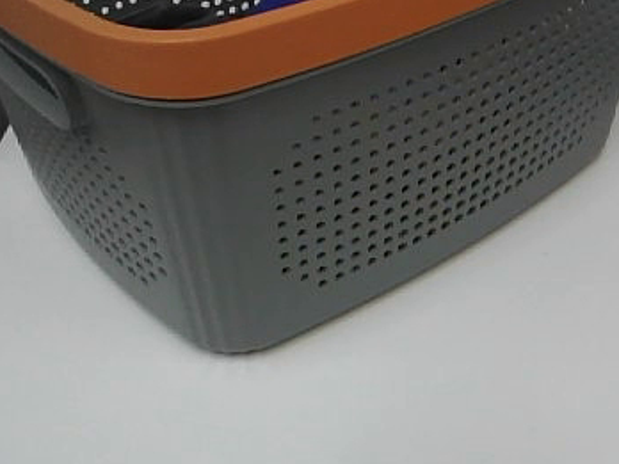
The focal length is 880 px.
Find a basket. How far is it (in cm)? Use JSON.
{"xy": [262, 171], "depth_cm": 37.9}
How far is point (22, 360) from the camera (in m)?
0.46
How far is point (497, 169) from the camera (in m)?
0.50
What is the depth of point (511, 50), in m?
0.44
